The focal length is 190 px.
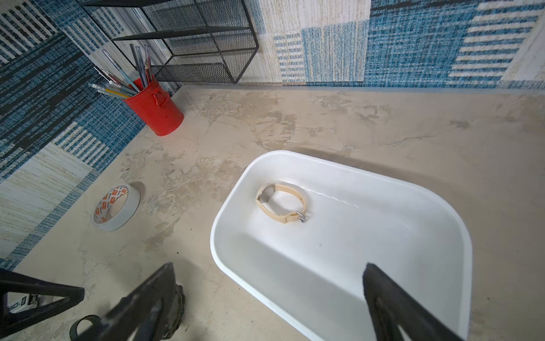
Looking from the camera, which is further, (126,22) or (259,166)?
(126,22)

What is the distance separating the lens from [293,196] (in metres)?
0.306

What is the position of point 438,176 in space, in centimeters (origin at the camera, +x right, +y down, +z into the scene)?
(23.5, 1.0, 26.5)

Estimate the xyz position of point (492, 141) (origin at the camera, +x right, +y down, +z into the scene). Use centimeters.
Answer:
(31.5, -3.6, 26.9)

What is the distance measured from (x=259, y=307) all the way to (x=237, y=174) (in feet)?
0.680

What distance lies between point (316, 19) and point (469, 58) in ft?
0.885

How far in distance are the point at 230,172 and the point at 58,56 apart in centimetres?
52.0

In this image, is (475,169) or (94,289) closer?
(475,169)

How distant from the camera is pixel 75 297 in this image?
0.219 metres

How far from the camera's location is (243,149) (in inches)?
16.00

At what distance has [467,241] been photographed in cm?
16.4

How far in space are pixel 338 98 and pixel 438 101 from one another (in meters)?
0.168

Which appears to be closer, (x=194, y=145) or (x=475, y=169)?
(x=475, y=169)

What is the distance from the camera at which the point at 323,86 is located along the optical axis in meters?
0.471

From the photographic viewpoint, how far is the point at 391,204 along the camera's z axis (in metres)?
0.229

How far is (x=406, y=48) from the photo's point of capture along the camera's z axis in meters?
0.349

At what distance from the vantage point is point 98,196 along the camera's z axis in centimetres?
46.5

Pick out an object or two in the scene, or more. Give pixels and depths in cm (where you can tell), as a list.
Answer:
- tape roll (116, 207)
- box (236, 203): 27.2 cm
